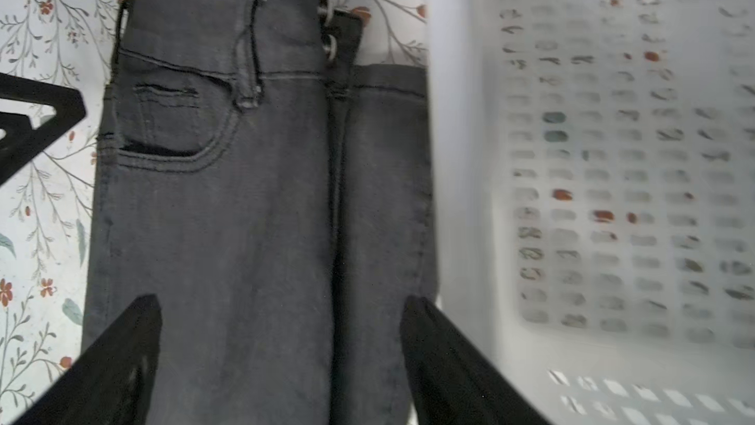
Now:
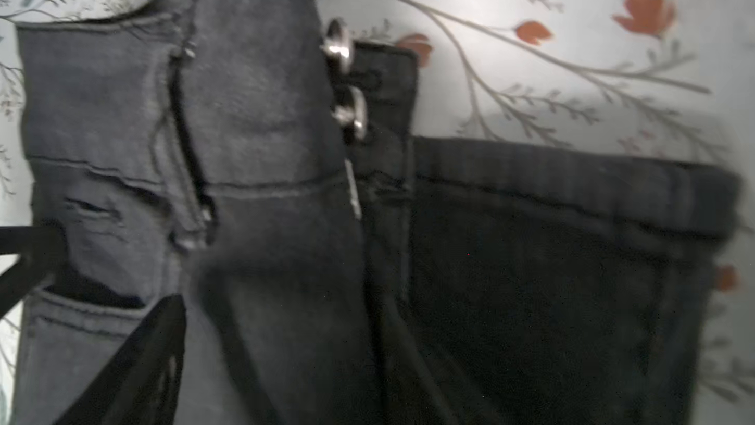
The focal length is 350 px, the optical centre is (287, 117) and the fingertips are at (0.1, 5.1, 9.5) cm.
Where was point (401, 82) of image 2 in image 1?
[351, 35]
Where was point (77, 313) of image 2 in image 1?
[149, 161]
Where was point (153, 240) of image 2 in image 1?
[221, 104]
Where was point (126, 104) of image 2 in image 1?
[216, 23]
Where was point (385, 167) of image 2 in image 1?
[337, 80]
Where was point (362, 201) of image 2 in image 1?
[326, 95]
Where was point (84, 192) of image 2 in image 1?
[168, 80]
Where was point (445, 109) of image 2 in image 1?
[374, 51]
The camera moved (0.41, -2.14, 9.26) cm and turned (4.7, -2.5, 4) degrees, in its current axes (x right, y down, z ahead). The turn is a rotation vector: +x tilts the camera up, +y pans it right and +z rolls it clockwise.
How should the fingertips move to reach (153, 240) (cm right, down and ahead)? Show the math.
Same point in image 1: (221, 104)
Lens distortion: small, but non-square pixels can throw off triangulation
Depth by eye ~ 12.4 cm
Right of the camera ~ -4.7 cm
Down from the camera ~ 4.0 cm
Offset = (right, down, depth) - fingertips = (-4.7, 4.0, 12.4) - (0.1, 5.1, 9.5) = (-4.8, -1.1, 2.9) cm
Would the fingertips close on that exact spot? no
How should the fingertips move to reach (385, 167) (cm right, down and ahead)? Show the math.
Same point in image 1: (337, 80)
Lens distortion: small, but non-square pixels can throw off triangulation
Depth by eye ~ 11.0 cm
Right of the camera = (x - centre x) * depth / focal length = (385 - 287) * 11.0 / 350 = 3.1 cm
Down from the camera = (y - centre y) * depth / focal length = (167 - 117) * 11.0 / 350 = 1.6 cm
Offset = (right, down, depth) - fingertips = (3.1, 1.6, 11.0) - (0.1, 5.1, 9.5) = (3.0, -3.5, 1.5) cm
Would the fingertips close on that exact spot? no
